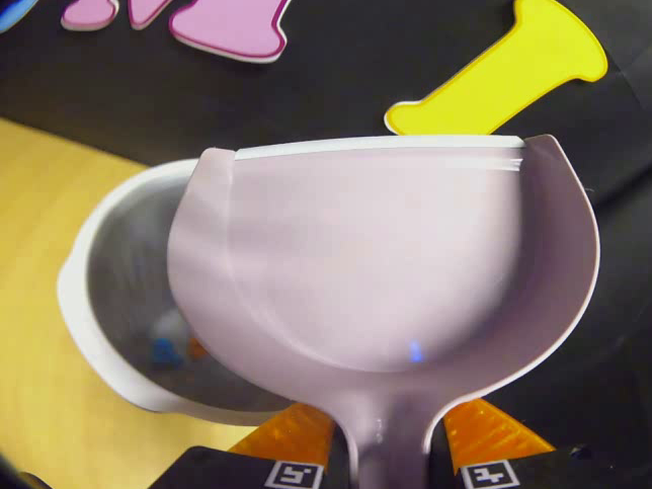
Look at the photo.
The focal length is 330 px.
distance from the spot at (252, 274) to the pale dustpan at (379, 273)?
6.7 cm.
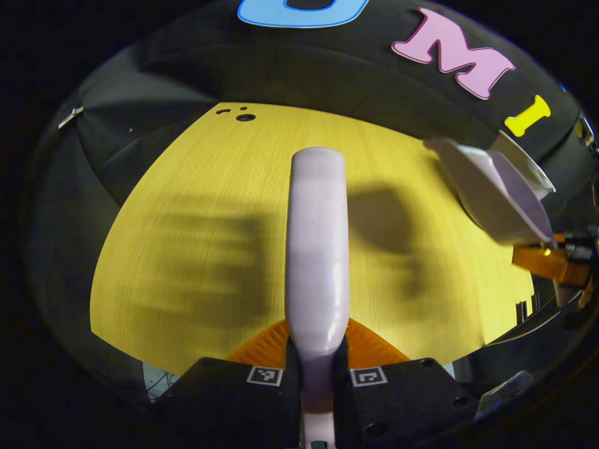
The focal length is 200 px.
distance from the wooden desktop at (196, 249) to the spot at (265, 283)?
10.8 cm.
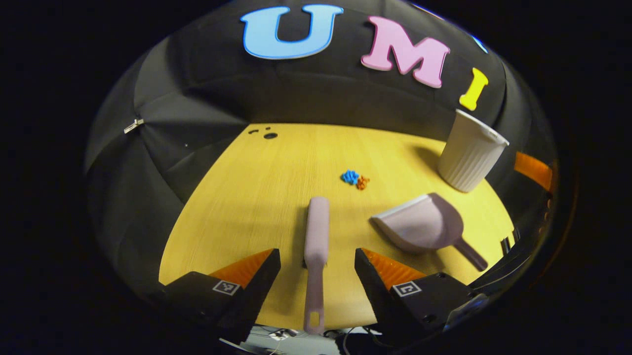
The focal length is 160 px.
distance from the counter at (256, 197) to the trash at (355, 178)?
23.7 cm.
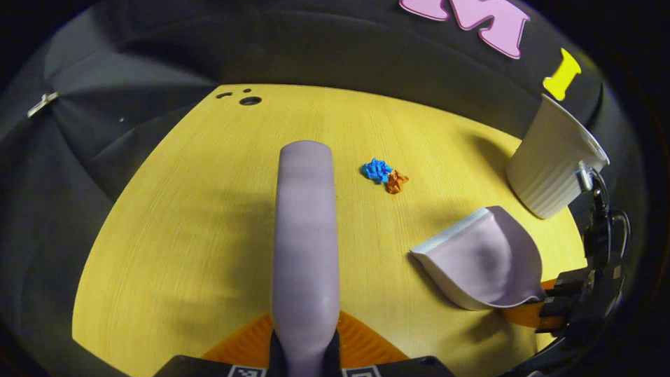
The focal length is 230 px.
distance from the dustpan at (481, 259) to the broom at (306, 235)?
28.7 cm.
